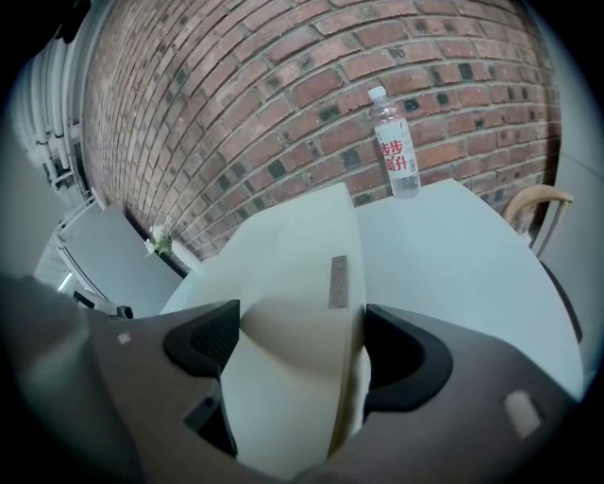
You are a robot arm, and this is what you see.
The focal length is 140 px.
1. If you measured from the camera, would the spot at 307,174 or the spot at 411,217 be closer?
The spot at 411,217
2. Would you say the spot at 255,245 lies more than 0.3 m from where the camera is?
No
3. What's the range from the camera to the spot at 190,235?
0.643 m
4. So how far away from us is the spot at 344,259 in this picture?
0.089 m
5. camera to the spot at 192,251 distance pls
0.745 m
